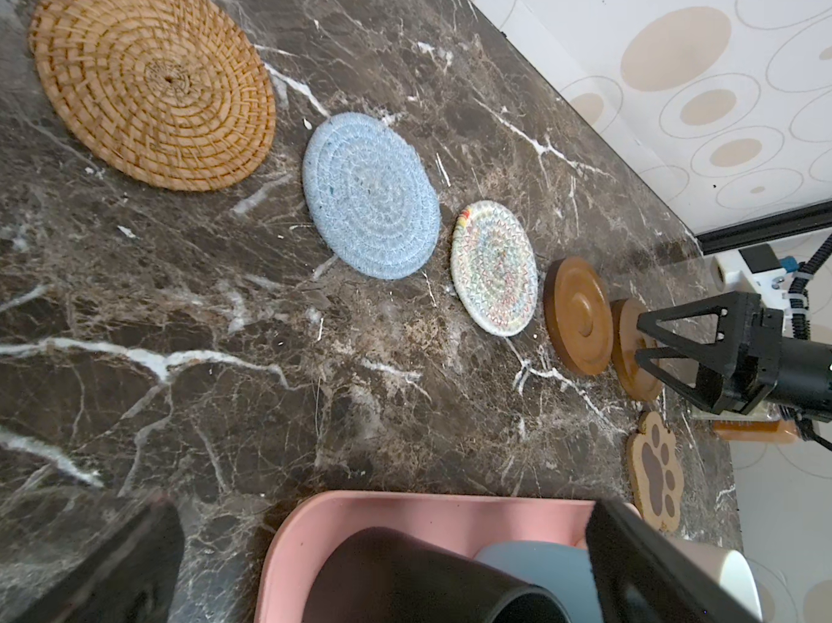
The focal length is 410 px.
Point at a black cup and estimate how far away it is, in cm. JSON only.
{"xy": [401, 598], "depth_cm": 16.6}
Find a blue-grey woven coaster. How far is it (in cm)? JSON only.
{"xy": [373, 200], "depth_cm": 26.6}
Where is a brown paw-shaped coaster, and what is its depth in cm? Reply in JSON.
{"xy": [655, 465], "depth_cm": 44.8}
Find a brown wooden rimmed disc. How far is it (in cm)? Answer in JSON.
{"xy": [577, 312], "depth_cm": 40.2}
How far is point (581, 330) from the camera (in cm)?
40.0
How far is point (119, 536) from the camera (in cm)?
7.9
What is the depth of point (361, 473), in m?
0.23
